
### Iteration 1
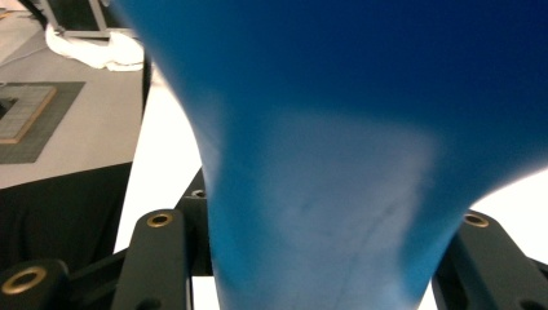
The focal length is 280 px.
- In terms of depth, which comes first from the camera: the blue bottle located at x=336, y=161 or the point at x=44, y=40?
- the blue bottle located at x=336, y=161
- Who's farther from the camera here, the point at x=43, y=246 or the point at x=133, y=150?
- the point at x=133, y=150
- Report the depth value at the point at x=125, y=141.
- 1230mm

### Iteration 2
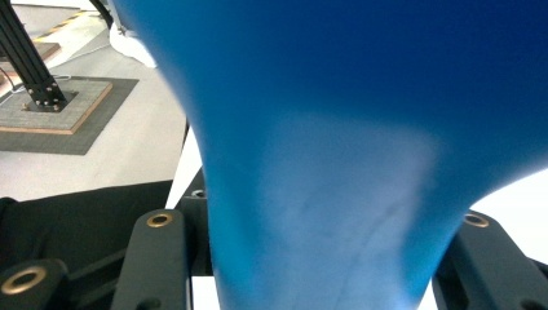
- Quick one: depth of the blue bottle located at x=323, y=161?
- 49mm

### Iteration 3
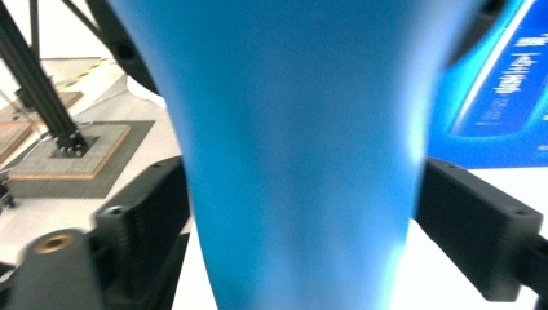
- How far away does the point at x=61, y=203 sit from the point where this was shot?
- 1183mm

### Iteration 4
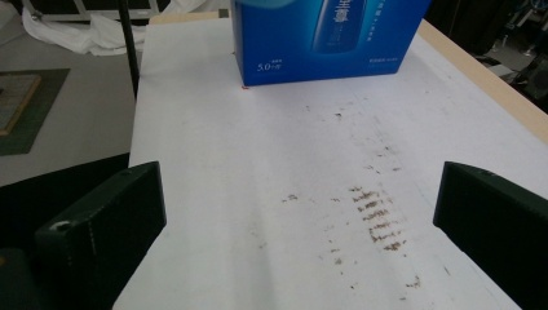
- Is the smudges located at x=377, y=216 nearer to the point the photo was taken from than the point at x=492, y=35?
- yes
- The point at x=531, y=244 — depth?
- 65mm

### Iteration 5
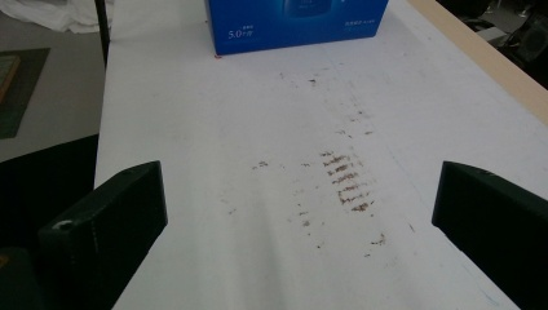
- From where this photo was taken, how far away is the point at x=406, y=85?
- 366mm
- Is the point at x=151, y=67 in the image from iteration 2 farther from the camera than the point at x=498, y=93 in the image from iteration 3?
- yes
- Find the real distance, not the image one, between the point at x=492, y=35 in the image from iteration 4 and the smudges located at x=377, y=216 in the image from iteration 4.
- 2020mm
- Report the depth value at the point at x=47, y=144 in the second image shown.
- 1196mm
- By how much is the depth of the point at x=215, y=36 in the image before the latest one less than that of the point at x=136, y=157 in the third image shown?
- 906mm
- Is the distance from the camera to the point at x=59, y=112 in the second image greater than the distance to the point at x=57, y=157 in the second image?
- yes
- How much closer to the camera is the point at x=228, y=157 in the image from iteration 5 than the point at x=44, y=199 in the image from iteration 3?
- 919mm
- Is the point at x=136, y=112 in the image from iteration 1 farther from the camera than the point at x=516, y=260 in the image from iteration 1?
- yes
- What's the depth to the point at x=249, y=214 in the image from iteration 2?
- 61mm
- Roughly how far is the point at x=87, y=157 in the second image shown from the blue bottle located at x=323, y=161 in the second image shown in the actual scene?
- 1346mm
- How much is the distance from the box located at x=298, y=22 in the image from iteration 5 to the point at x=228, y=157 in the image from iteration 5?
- 216mm
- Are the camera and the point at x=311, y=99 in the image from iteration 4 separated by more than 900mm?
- no
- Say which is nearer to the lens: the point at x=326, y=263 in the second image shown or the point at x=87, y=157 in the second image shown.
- the point at x=326, y=263 in the second image shown
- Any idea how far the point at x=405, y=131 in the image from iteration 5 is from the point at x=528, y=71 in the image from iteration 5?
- 1393mm
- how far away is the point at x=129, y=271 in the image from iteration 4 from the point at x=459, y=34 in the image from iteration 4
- 2170mm
